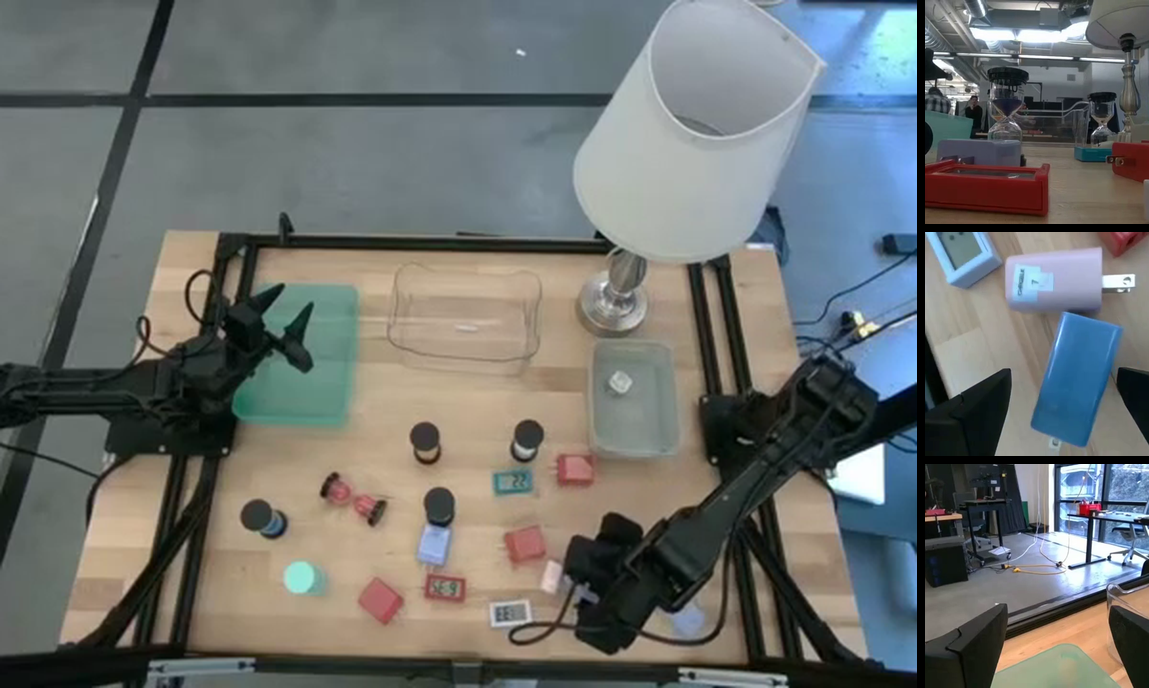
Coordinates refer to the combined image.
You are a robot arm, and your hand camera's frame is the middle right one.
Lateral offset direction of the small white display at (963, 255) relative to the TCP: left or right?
From what I can see, left.
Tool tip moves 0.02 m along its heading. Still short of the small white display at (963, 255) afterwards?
yes
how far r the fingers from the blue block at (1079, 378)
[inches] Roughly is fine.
approx 1 in
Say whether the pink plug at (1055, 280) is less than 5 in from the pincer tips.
yes
